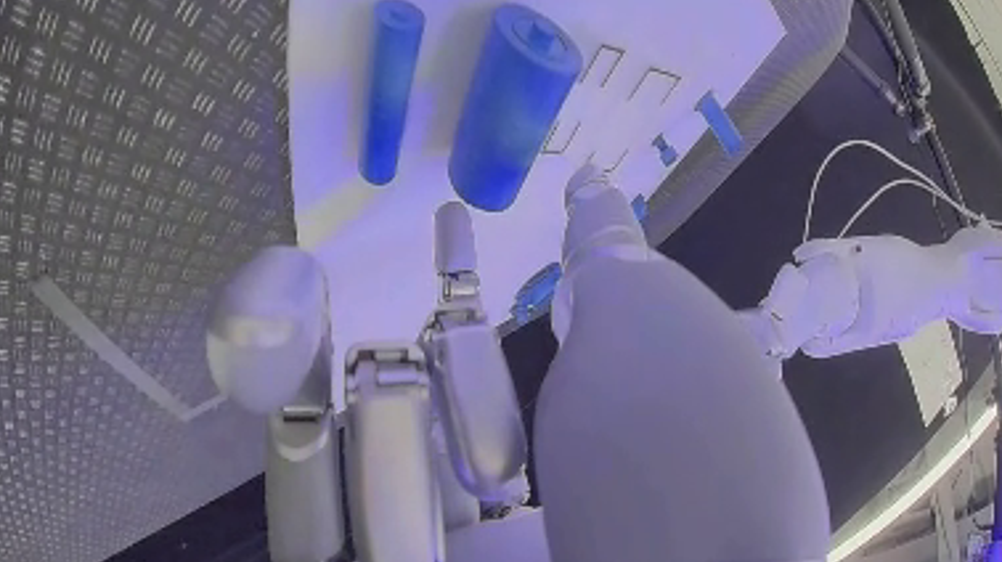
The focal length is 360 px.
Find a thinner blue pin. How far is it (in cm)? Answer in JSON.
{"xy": [393, 86], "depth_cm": 8.7}
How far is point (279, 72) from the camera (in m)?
0.078
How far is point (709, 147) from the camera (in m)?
0.405
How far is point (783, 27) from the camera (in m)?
0.245
